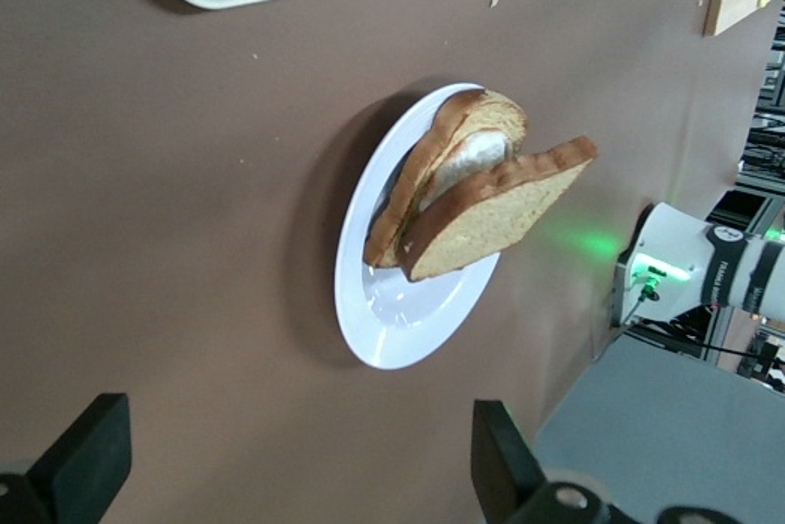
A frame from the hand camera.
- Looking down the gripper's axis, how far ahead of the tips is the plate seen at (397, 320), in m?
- Roughly 0.277 m.
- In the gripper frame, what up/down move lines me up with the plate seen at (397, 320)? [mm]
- Down: 46 mm.
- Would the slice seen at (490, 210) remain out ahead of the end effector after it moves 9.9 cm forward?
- Yes.
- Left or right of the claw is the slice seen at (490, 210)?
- Right.
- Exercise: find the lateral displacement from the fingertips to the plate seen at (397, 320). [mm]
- Right: 54 mm.
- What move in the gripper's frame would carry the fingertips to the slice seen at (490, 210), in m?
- Right: 0.109 m, up: 0.043 m, forward: 0.222 m.
